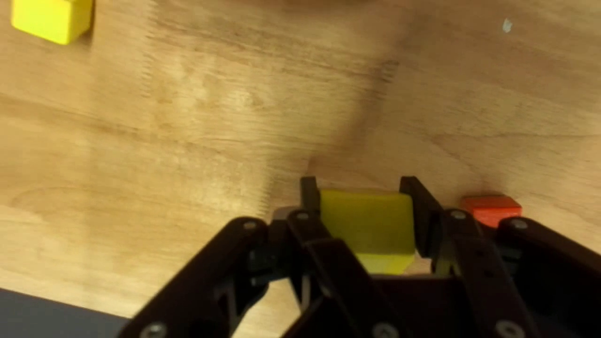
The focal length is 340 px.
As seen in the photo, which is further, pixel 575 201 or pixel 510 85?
pixel 575 201

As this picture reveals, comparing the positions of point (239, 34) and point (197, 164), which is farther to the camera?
point (197, 164)

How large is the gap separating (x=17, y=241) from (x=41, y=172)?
0.060 m

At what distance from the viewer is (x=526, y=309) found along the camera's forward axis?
0.243 feet

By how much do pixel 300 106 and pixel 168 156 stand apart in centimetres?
8.7

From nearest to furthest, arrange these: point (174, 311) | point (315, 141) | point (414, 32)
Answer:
point (174, 311) → point (414, 32) → point (315, 141)

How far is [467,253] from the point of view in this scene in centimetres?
9.6

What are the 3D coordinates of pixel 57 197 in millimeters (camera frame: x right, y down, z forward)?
(-160, 17, 225)

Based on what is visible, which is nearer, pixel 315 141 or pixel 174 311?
pixel 174 311

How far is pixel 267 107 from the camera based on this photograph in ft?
0.647

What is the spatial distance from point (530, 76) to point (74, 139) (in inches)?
10.37

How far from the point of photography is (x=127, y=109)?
202 mm

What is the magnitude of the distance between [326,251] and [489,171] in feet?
0.497

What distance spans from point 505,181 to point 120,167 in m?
0.234

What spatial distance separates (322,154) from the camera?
205mm

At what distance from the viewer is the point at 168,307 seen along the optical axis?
0.082 meters

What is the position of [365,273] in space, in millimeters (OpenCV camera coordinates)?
(16, 26, 88)

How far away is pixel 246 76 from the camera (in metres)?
0.192

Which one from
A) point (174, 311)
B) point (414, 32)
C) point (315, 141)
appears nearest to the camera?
point (174, 311)

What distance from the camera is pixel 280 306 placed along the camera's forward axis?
9.71 inches

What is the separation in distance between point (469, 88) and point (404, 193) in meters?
0.076

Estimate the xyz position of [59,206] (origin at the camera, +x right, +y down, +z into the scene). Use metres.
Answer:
(-0.159, 0.023, 0.227)

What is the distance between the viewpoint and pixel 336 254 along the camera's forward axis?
0.313ft
